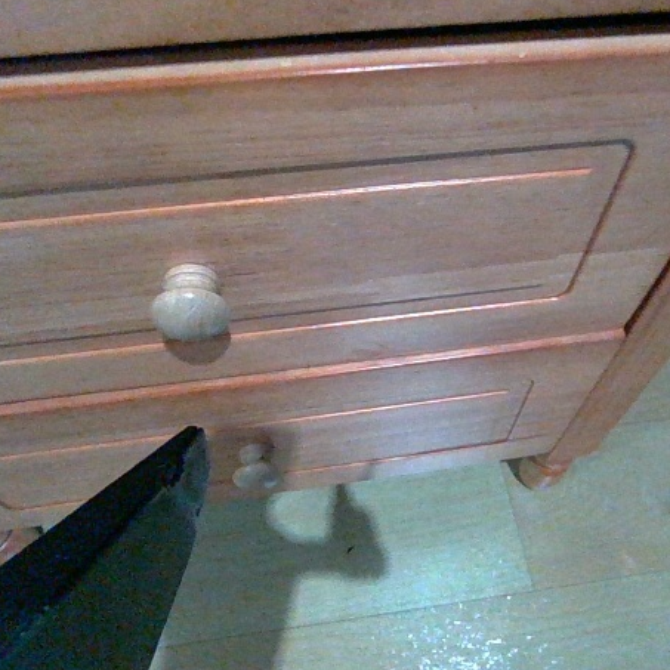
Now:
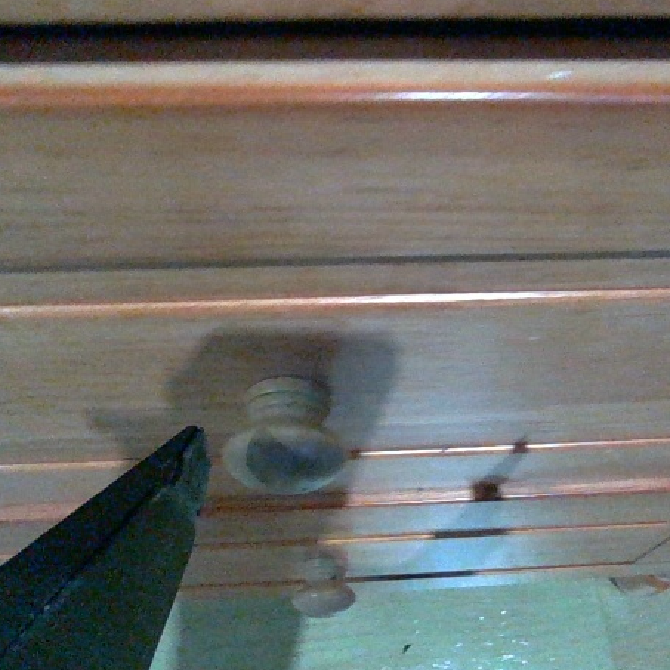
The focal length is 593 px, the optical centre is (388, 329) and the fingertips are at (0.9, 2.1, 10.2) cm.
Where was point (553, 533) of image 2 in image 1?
[424, 406]
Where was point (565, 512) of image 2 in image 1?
[423, 382]
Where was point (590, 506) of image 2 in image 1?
[440, 375]
